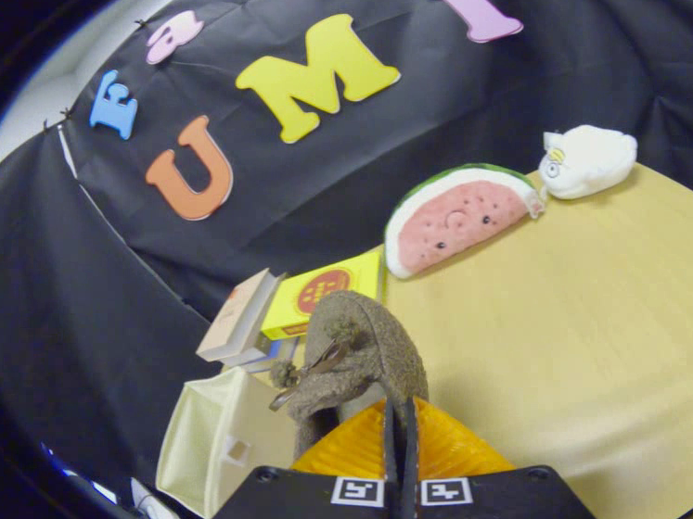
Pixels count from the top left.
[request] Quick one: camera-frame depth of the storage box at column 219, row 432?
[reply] Measured from the camera, the storage box at column 219, row 432 is 26.4cm away.
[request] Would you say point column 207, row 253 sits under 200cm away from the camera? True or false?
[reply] true
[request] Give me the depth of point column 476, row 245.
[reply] Point column 476, row 245 has a depth from the camera of 53.0cm.
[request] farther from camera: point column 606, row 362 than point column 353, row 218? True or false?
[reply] false
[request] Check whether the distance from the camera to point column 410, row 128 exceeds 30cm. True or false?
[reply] true
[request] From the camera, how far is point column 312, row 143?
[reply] Along the camera's viewing axis, point column 312, row 143 is 73.5cm out.
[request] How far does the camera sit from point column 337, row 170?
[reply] The range from the camera to point column 337, row 170 is 76.9cm.
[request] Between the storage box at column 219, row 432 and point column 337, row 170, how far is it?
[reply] The vector from point column 337, row 170 to the storage box at column 219, row 432 has a length of 71.7cm.
